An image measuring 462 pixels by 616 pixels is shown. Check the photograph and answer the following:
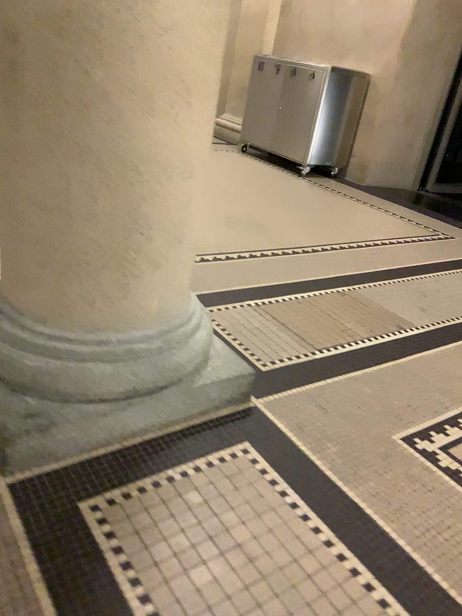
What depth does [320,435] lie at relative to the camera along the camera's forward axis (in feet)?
4.88

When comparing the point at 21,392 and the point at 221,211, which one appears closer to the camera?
the point at 21,392

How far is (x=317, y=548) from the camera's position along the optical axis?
112 centimetres

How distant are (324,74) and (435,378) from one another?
3786 mm

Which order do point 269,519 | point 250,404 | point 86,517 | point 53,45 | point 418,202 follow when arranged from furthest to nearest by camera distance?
1. point 418,202
2. point 250,404
3. point 269,519
4. point 86,517
5. point 53,45

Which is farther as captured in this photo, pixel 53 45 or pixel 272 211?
pixel 272 211

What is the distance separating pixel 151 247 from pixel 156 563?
2.28 ft

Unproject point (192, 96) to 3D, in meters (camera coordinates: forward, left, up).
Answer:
(1.13, 0.08, 0.45)

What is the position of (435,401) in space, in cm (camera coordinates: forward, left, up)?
(176, -70, -34)

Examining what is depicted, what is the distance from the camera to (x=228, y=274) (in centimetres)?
250

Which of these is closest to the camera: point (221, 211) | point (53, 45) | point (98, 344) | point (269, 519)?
point (53, 45)

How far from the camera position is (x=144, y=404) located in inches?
52.7

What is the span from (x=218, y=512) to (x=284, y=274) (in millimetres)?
1607

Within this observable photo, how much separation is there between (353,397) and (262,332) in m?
0.46

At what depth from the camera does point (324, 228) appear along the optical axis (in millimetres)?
3533

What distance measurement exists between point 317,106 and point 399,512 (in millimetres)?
4315

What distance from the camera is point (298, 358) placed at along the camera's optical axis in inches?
73.4

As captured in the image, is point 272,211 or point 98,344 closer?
point 98,344

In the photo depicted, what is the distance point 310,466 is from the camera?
1.36m

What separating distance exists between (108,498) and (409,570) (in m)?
0.68

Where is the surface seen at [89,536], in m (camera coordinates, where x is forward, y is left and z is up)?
(1.06, 0.29, -0.49)

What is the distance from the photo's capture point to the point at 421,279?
290 centimetres

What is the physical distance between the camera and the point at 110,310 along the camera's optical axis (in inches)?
50.0
